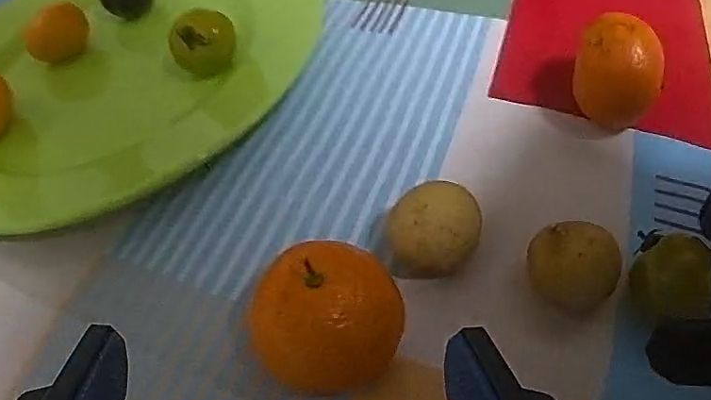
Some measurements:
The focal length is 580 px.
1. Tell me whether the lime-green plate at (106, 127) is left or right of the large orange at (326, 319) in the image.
left
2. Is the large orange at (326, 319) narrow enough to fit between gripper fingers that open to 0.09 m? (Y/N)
Y
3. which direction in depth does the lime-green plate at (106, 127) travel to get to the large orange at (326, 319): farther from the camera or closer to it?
closer
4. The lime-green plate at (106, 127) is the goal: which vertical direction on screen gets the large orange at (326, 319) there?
up
